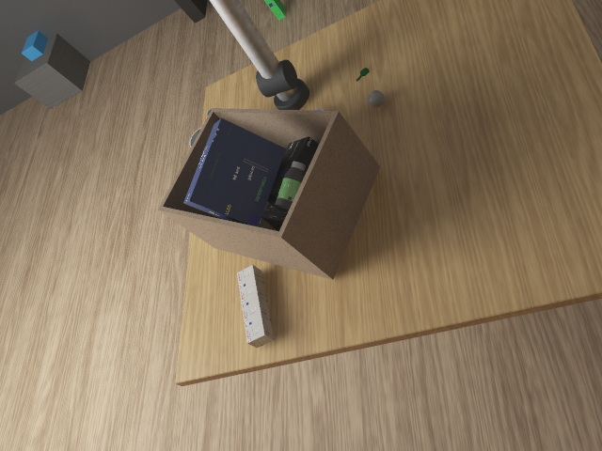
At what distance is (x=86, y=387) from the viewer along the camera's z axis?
2.535 metres

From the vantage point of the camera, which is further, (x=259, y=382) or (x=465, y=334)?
(x=259, y=382)

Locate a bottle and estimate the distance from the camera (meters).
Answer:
(291, 185), 1.148 meters

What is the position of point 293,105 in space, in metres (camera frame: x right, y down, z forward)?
(-0.023, -0.339, 1.522)

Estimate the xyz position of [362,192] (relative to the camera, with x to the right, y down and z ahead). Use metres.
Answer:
(0.143, -0.077, 1.248)

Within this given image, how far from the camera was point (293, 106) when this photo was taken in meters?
1.525

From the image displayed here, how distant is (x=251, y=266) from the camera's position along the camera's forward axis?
130.5 centimetres

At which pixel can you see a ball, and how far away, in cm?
(375, 99), 135.3 cm

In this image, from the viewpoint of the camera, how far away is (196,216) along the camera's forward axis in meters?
1.212

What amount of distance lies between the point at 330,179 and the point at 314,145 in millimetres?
127

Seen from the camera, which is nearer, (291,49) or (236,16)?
(236,16)

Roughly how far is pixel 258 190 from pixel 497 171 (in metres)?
0.509

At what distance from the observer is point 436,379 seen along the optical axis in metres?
1.708

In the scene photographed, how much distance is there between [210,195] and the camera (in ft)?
3.756

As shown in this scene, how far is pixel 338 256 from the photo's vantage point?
121.0 centimetres

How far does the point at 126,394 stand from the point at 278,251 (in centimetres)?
157.0

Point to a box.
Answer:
(255, 306)

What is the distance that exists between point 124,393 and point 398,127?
1.778 metres

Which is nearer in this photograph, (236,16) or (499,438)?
(236,16)

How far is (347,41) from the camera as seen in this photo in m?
1.572
